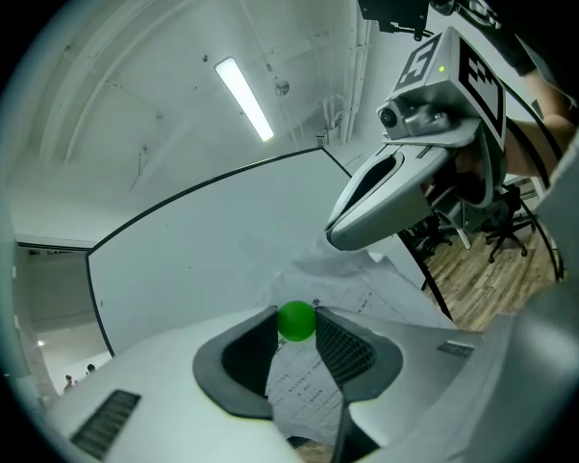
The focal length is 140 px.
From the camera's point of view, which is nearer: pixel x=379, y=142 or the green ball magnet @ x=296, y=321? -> It's the green ball magnet @ x=296, y=321.
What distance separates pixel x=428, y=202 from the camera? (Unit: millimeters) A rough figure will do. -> 69mm or so.
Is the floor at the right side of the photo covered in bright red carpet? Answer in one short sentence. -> No, the floor there has a brown wood-plank look rather than red carpet.
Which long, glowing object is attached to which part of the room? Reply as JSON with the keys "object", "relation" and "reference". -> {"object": "light fixture", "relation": "on", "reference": "ceiling"}
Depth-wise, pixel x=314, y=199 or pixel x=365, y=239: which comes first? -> Pixel x=365, y=239, it seems.
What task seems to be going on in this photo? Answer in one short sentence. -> Someone seems to be using hand-held grippers to handle a crumpled, thin white sheet with printing on it.
